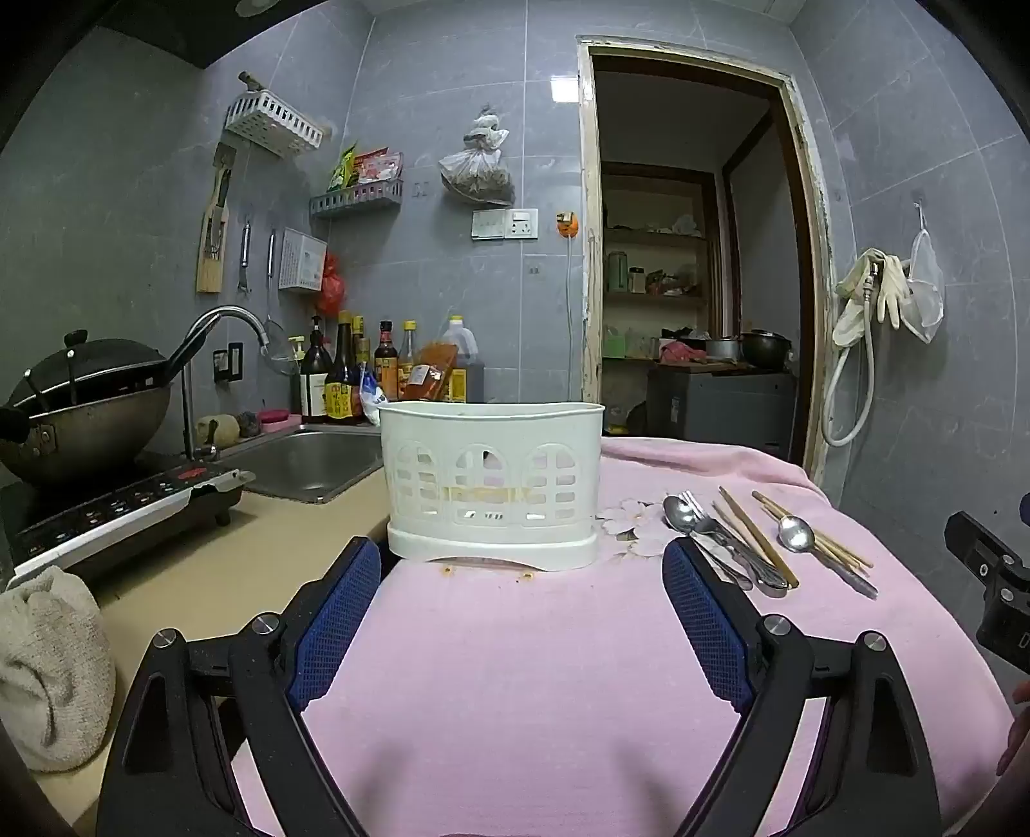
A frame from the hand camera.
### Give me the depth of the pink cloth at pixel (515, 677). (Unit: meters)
0.185 meters.

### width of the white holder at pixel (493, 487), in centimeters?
17.5 centimeters.

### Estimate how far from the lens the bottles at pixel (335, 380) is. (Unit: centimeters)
83.8 centimeters.

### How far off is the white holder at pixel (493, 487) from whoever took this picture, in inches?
11.7 inches.

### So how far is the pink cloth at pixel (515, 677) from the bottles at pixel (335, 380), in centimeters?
81.6 centimeters.

